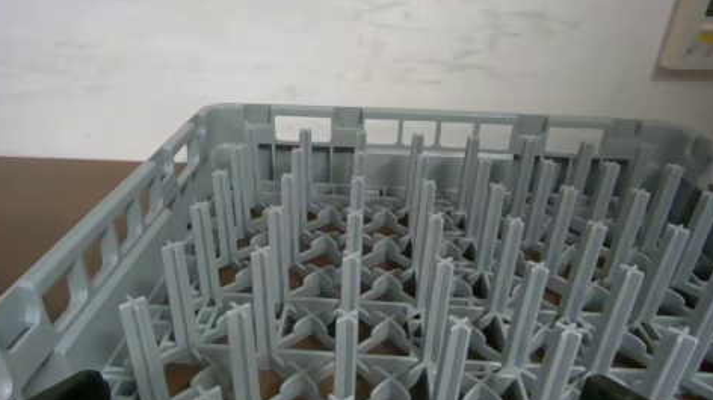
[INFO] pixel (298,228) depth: 44.6 centimeters.
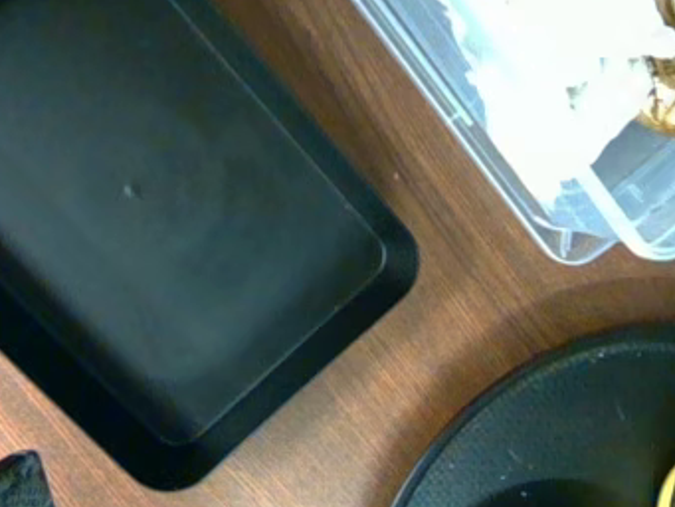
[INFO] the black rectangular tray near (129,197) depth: 35.2 centimeters.
